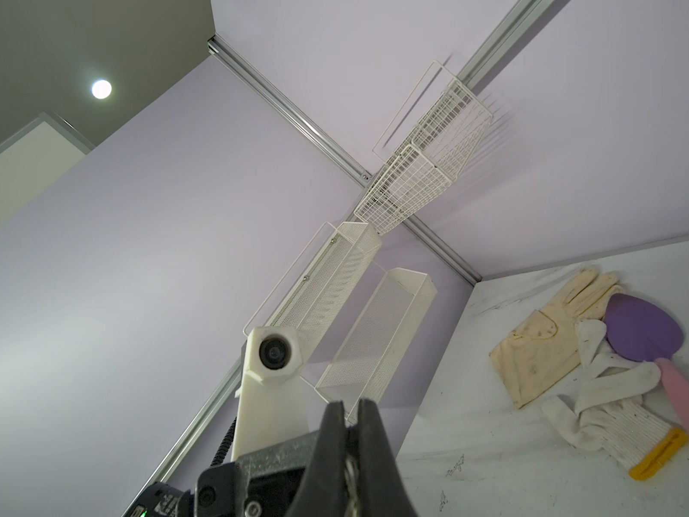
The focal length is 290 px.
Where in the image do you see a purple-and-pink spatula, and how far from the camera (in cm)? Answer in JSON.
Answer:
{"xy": [643, 330], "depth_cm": 38.3}

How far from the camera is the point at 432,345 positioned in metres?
0.780

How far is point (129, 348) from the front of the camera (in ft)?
1.972

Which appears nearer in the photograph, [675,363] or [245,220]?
[675,363]

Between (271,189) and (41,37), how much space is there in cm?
129.1

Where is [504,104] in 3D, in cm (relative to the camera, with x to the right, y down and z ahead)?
(26.1, -23.5, 46.1)

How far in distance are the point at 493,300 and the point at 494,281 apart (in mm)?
56

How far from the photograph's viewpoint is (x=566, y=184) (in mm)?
496

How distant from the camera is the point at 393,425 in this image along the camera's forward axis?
0.709 meters

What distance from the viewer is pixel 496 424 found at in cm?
49.6

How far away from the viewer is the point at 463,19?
1.322 feet

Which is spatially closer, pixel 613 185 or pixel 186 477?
pixel 613 185

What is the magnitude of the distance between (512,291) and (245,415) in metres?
0.672

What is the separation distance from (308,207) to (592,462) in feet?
2.214

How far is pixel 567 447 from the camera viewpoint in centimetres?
38.6

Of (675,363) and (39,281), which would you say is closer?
(675,363)

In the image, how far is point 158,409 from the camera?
0.596 m

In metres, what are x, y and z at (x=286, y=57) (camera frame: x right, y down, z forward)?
(-0.136, -0.446, 0.676)

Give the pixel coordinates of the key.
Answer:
[350, 479]
